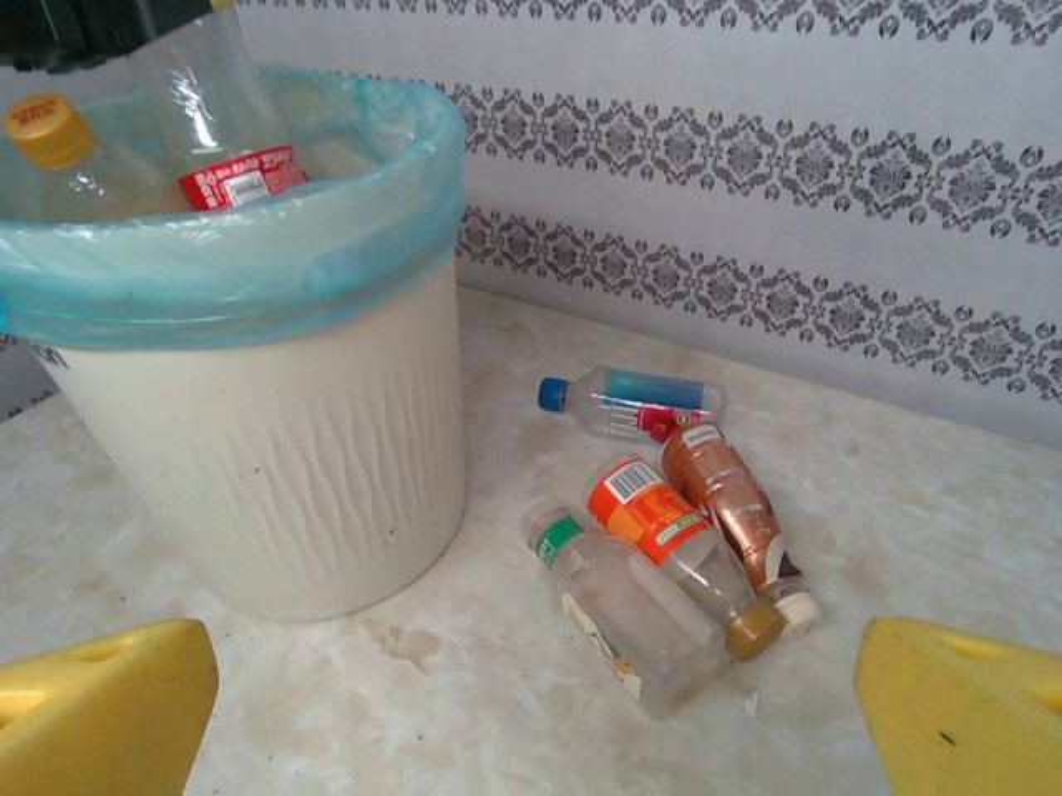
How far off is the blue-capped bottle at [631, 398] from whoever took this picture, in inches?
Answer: 22.4
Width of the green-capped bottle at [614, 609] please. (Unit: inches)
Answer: 2.4
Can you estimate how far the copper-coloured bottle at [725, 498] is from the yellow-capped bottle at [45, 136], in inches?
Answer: 17.1
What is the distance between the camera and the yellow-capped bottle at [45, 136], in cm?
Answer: 28.2
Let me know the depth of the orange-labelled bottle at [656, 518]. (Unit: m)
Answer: 0.442
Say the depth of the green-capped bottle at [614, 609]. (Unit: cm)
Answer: 40.2
